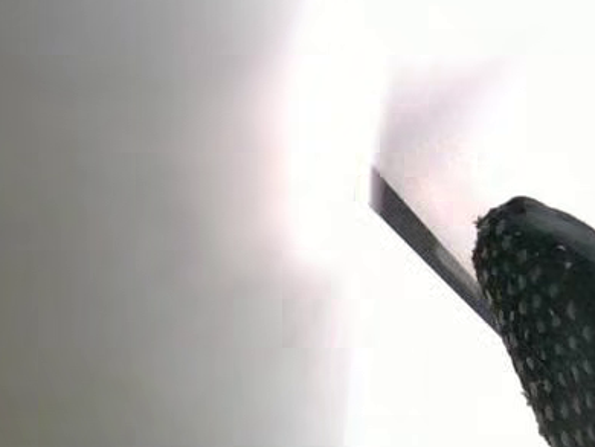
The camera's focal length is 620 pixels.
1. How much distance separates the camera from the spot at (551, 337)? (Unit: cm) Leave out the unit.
8.0
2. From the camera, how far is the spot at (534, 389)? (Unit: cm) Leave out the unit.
8.6
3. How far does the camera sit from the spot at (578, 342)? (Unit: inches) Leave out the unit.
2.9
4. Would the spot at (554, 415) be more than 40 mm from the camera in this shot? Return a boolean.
true
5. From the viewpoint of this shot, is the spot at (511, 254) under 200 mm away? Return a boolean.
true
